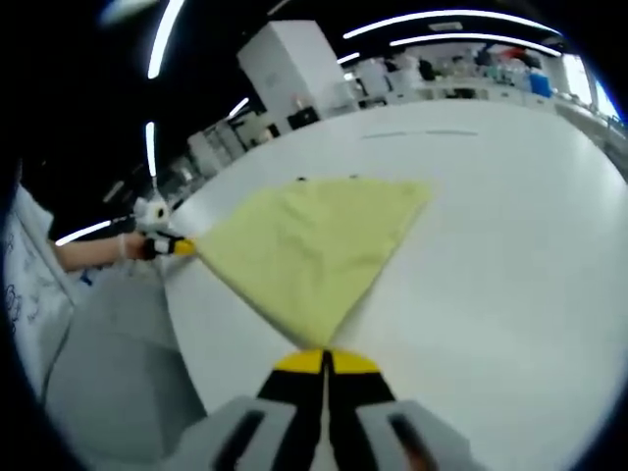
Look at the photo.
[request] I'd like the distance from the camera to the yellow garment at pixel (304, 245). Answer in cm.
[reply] Close to 21.9 cm.
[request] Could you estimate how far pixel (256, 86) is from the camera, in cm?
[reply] Roughly 237.6 cm.
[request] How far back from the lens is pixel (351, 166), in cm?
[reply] The camera is 34.7 cm from pixel (351, 166).
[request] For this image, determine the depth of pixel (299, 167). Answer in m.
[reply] 0.480 m from the camera.
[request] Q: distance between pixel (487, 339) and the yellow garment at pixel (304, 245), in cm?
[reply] Best guess: 18.8 cm.
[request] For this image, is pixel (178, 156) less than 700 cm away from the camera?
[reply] yes
